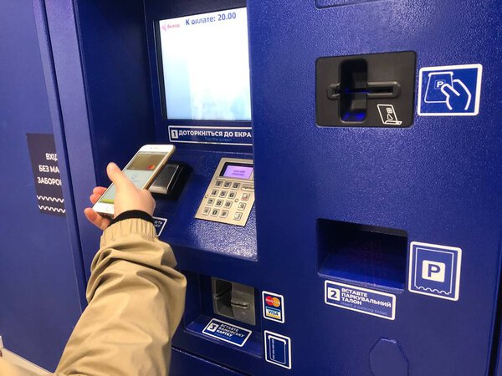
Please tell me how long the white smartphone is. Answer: 0.130 m
